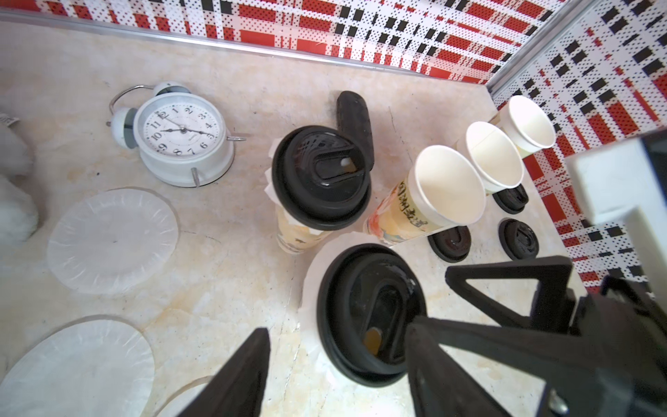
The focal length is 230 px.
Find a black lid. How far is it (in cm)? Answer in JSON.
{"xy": [320, 174], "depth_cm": 18.8}
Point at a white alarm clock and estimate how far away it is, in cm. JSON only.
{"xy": [177, 129], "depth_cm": 30.8}
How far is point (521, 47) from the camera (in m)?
0.627
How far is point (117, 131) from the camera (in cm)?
28.1
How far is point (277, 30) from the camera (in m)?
0.487
